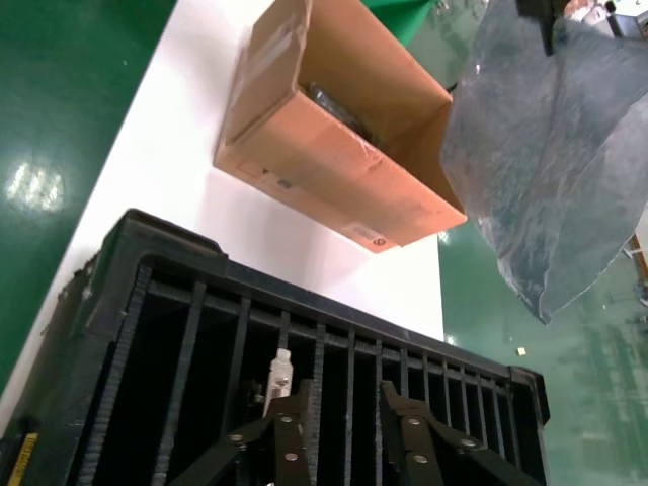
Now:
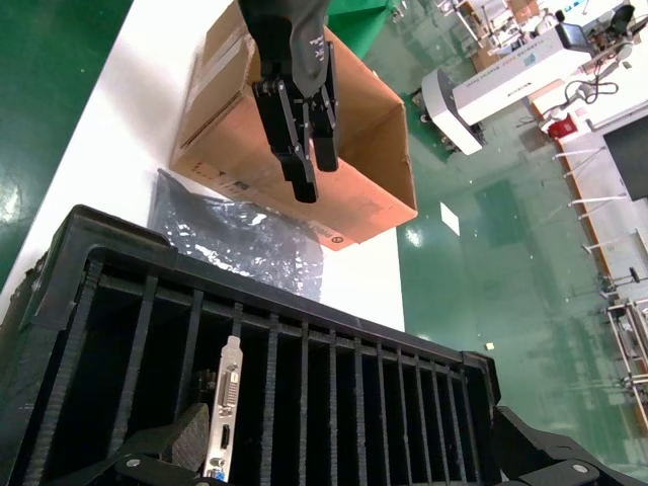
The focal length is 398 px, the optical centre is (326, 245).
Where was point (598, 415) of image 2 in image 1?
[633, 428]
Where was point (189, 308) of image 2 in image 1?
[237, 316]
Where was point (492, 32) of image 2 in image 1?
hidden
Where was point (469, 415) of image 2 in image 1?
[514, 434]
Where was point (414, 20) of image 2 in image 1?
[454, 12]
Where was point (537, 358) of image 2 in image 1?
[570, 366]
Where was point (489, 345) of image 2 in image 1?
[521, 350]
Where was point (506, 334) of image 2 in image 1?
[537, 338]
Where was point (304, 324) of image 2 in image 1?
[350, 335]
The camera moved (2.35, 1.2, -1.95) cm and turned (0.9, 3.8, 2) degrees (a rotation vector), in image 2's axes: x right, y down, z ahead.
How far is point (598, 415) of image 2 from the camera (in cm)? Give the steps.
Match in image 1: (633, 428)
Lens distortion: small
Without the rotation = (633, 428) rotated by (-0.9, -3.8, -2) degrees = (601, 417)
Parallax in x = 601 - 598 = 3 px, too small to triangulate
Estimated depth ≈ 391.5 cm
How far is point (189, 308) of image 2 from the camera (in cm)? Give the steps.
Match in image 1: (237, 316)
Lens distortion: small
Without the rotation = (237, 316) rotated by (-0.9, -3.8, -2) degrees = (211, 327)
Parallax in x = 211 - 189 = 22 px
Pixels from centre = 211 - 326 = -115 px
Depth = (focal length · move right - pixels from centre · move ahead) / parallax = (398 · 2.35 - (-115) · (-1.95)) / 22 = (935.3 - 224.25) / 22 = 711.05 / 22 = 32.3 cm
